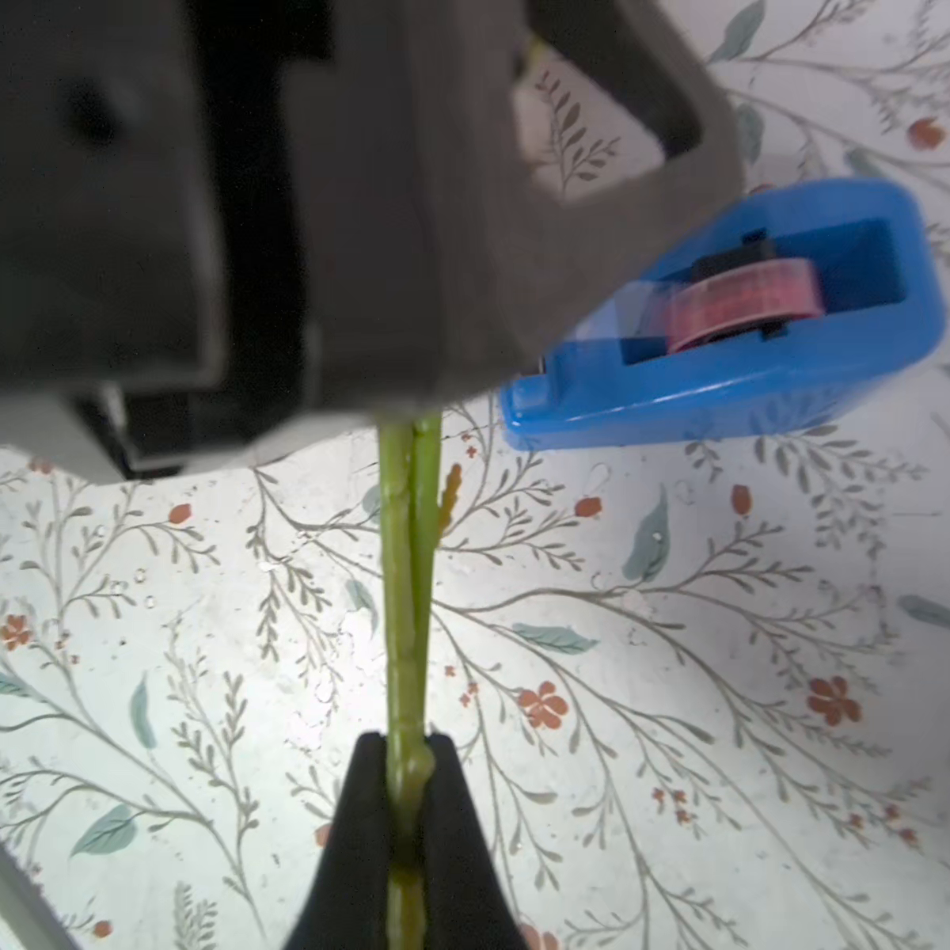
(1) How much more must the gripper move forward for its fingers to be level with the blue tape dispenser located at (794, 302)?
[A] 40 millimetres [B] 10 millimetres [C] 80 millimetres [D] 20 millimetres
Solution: [C] 80 millimetres
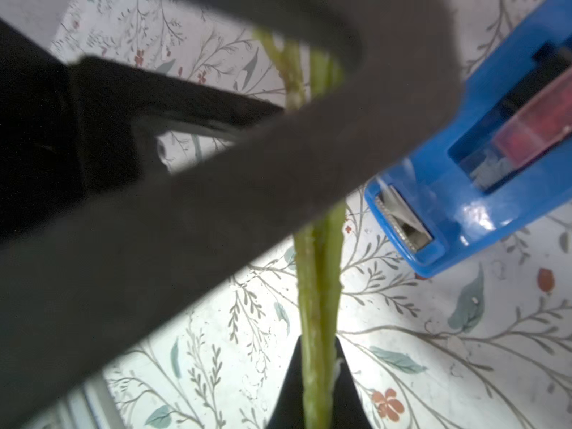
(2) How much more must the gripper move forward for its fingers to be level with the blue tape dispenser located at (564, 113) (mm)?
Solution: 11 millimetres
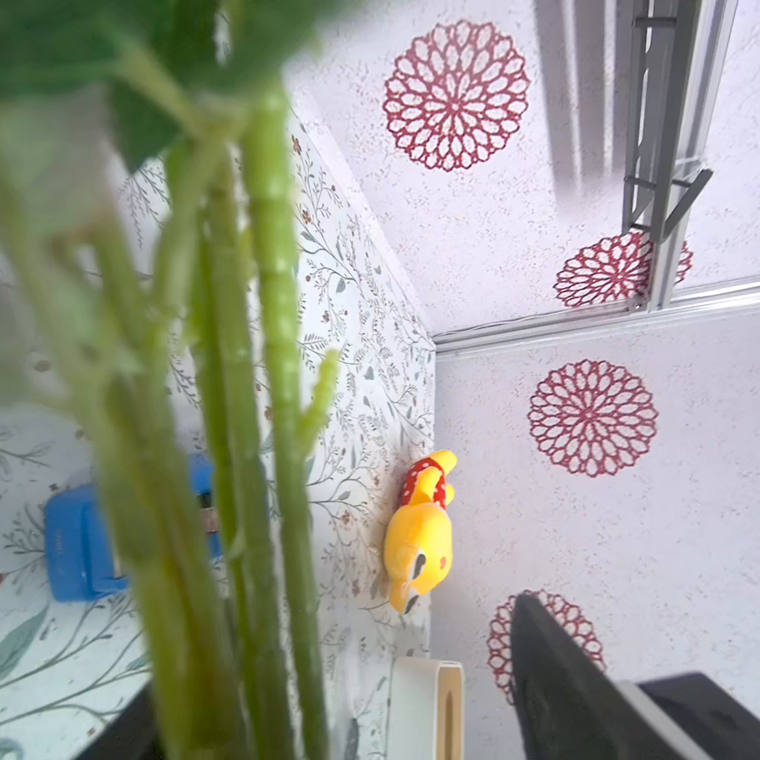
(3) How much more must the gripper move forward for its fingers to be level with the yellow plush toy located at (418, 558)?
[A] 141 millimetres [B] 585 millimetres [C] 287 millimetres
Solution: [C] 287 millimetres
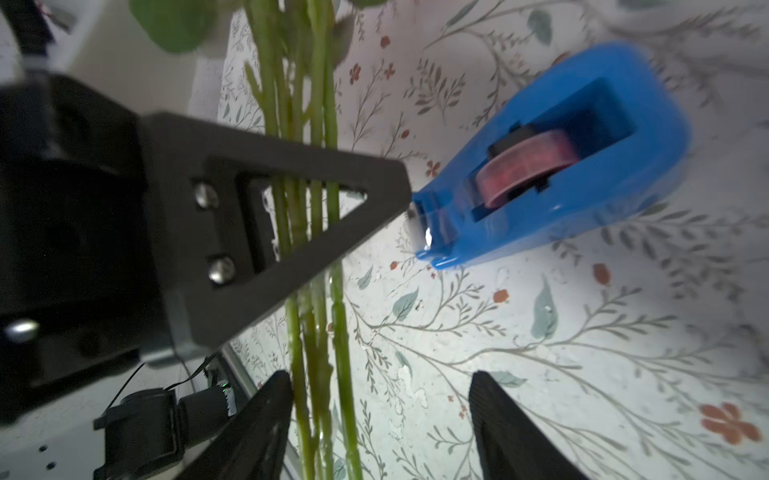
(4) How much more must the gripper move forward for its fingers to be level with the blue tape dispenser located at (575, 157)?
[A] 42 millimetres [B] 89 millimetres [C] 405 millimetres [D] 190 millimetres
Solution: [A] 42 millimetres
